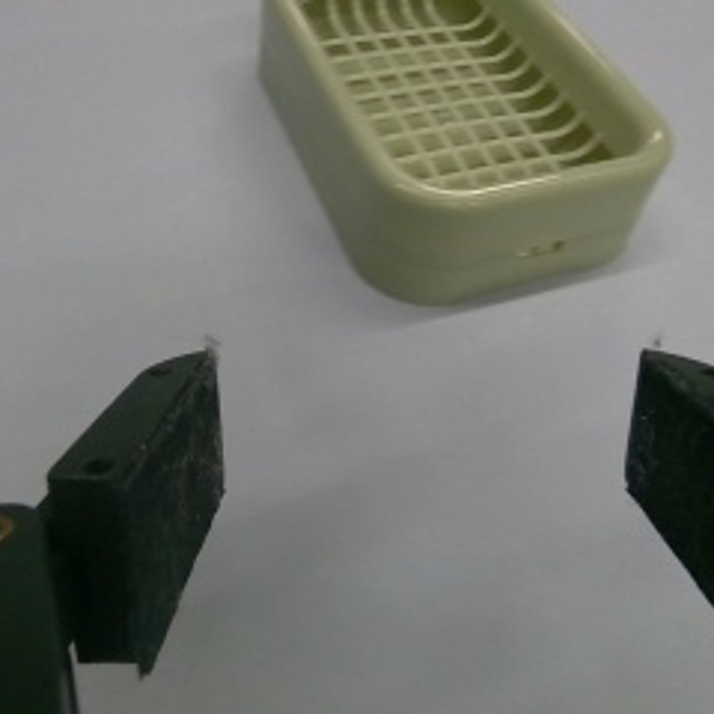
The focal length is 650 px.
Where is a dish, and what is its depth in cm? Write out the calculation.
Position in the image: (462, 141)
Opposite edges: (296, 153), (670, 153)
Size in pixels = 670 − 296 = 374 px
Actual size ≈ 10.3 cm
Depth = focal length × actual size ÷ size in pixels = 650 × 10.3 ÷ 374 = 17.9 cm
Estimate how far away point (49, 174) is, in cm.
18.4
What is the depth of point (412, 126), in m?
0.194
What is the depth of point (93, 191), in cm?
18.1
